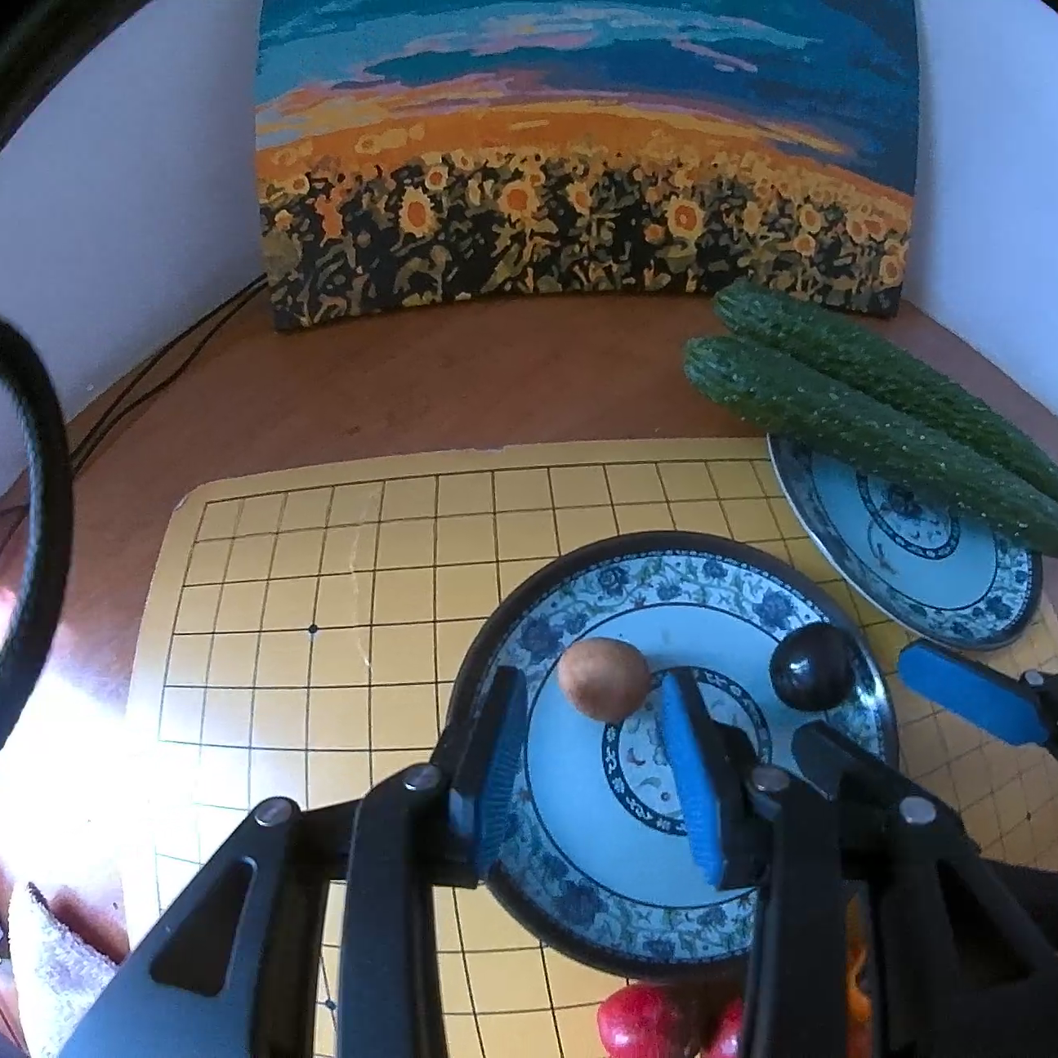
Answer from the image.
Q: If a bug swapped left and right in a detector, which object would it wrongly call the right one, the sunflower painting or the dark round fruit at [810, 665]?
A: The sunflower painting.
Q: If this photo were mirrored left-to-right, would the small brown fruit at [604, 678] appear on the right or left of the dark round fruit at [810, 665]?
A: Right.
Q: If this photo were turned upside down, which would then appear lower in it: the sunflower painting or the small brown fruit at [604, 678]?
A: The sunflower painting.
